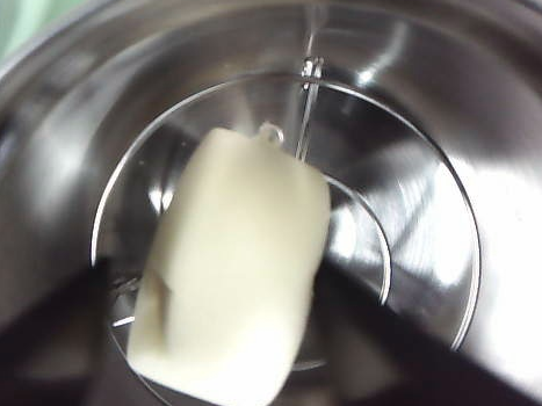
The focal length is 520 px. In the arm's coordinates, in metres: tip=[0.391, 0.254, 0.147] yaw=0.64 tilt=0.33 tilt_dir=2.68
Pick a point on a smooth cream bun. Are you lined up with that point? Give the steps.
Smooth cream bun: pixel (233, 270)
Going straight down, the gripper lands at: (213, 272)
Offset right in the picture: about 0.006 m
Offset up in the picture: about 0.005 m
Picture right, in the arm's axes = (cos(yaw), sin(yaw)) = (cos(0.64), sin(0.64)) = (0.802, 0.597)
Picture up, in the arm's axes = (-sin(yaw), cos(yaw)) = (-0.597, 0.802)
Move = offset right * picture right + offset up * picture up = 0.006 * (0.802, 0.597) + 0.005 * (-0.597, 0.802) = (0.002, 0.008) m
New position = tip + move = (0.391, 0.254) + (0.002, 0.008) = (0.393, 0.262) m
Length of the move = sqrt(0.002^2 + 0.008^2) = 0.008 m
Lined up (within 0.02 m)? 0.008 < 0.02, so yes
